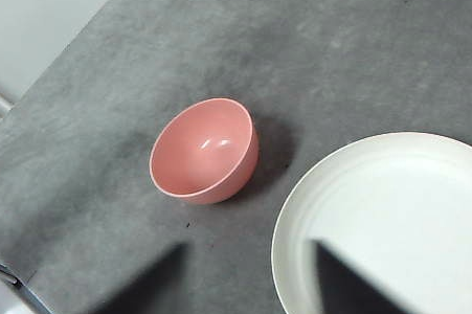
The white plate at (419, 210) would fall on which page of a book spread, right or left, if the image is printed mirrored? left
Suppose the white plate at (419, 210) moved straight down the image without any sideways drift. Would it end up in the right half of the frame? yes
